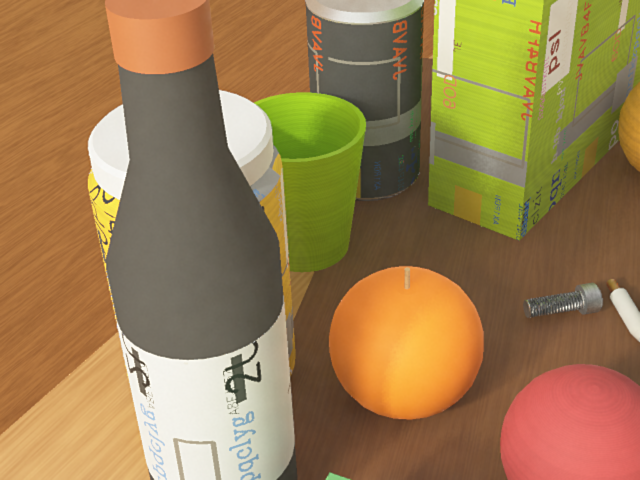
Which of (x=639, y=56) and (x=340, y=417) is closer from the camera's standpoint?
(x=340, y=417)

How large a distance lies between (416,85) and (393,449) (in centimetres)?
22.2

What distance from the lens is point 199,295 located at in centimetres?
32.5

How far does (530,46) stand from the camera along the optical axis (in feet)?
1.653

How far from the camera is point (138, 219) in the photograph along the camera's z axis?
0.321 m

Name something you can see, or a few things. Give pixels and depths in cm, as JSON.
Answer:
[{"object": "bolt", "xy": [566, 302], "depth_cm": 51.4}, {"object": "can", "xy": [374, 80], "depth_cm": 55.8}]

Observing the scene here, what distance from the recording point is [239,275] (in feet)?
1.077

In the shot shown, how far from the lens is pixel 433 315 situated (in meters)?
0.434

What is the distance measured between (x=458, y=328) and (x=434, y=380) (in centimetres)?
2.5

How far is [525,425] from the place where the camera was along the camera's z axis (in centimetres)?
39.2

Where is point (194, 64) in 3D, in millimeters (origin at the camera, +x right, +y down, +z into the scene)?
(-37, -51, 294)

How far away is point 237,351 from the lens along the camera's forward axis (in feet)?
1.123

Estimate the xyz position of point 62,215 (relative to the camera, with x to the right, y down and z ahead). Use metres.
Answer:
(-0.217, -0.021, 0.851)

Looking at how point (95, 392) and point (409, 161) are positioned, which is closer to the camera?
point (95, 392)

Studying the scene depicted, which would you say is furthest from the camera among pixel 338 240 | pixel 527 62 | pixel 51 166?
pixel 51 166

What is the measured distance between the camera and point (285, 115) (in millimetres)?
562

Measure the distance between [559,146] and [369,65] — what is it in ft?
0.387

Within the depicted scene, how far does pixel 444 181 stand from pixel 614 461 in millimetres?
244
